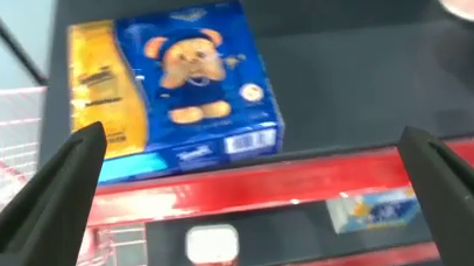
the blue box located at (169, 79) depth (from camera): 29.8 cm
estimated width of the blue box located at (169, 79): 15.2 cm
